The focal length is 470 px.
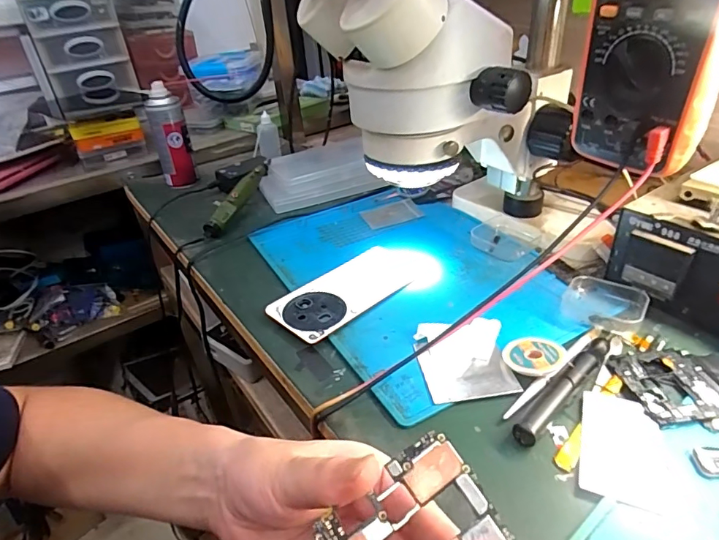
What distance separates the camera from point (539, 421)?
1.035 feet

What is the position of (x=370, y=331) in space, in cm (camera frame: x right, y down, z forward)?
(1.0, 5.5, 42.1)

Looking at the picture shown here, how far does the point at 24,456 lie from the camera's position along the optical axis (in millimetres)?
327

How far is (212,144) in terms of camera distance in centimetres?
85.1

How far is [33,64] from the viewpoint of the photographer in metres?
0.921

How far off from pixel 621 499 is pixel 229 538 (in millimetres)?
227

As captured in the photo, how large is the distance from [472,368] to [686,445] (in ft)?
0.470

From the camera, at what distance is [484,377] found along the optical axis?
365 millimetres

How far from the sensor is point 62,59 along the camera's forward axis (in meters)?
0.905

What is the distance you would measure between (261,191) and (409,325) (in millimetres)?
386

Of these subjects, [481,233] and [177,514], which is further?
[481,233]

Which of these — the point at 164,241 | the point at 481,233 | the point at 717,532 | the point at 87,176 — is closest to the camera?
the point at 717,532

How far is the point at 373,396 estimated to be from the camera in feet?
1.161

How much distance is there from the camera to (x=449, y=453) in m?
0.199

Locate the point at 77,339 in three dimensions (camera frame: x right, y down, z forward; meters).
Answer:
(-0.515, 0.126, 0.846)

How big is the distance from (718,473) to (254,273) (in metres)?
0.425

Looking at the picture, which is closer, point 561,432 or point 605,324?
point 561,432

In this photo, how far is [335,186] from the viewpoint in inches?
26.55

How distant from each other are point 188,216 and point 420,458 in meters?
0.570

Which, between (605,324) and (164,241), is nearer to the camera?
(605,324)

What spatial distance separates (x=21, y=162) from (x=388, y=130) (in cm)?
66.6

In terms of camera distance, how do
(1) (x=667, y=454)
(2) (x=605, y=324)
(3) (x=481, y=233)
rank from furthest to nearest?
(3) (x=481, y=233), (2) (x=605, y=324), (1) (x=667, y=454)

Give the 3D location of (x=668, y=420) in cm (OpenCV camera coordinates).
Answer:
(20.8, 10.1, 31.9)
